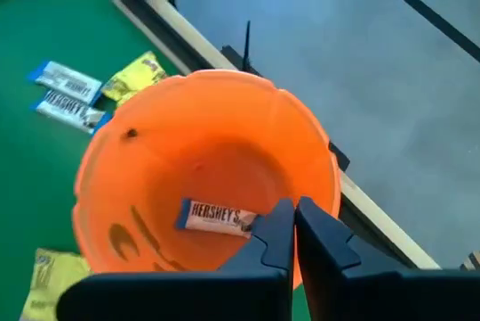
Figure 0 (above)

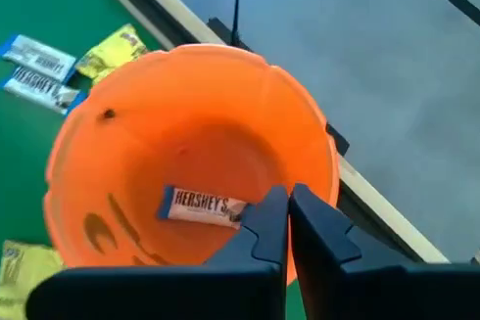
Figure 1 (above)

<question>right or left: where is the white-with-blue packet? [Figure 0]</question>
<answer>left</answer>
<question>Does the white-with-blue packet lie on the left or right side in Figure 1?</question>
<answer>left</answer>
